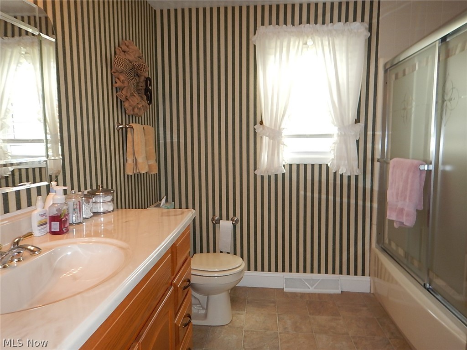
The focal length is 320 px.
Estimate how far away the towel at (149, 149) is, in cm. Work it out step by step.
Endpoints: (148, 125), (153, 174)
Physical size ≈ 35.2 cm
Apparent size = √((153 - 148)² + (174 - 125)²) = 49 px
Distance from the camera = focal length · physical size / apparent size = 320 · 35.2 / 49 = 229.9 cm
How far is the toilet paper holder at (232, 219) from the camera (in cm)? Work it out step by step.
Endpoints: (211, 220), (239, 221)
Physical size ≈ 24.1 cm
Apparent size = √((239 - 211)² + (221 - 220)²) = 28 px
Distance from the camera = focal length · physical size / apparent size = 320 · 24.1 / 28 = 275.4 cm
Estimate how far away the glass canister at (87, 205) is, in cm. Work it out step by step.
Endpoints: (85, 191), (85, 219)
Physical size ≈ 12.8 cm
Apparent size = 219 - 191 = 28 px
Distance from the camera = focal length · physical size / apparent size = 320 · 12.8 / 28 = 146.3 cm
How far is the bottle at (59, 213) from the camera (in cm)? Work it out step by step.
Endpoints: (58, 186), (58, 234)
Physical size ≈ 18.6 cm
Apparent size = 234 - 186 = 48 px
Distance from the camera = focal length · physical size / apparent size = 320 · 18.6 / 48 = 124.0 cm
